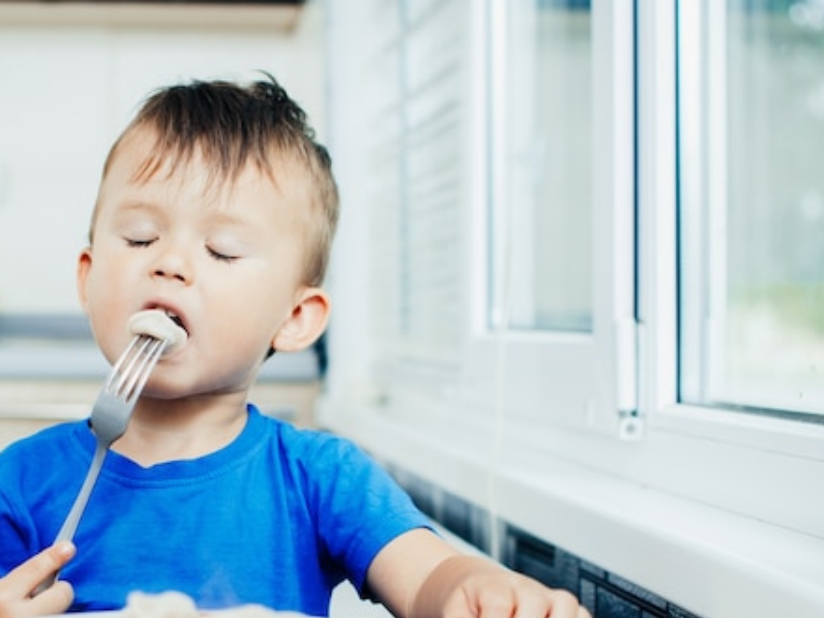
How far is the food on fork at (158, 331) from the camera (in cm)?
98.5
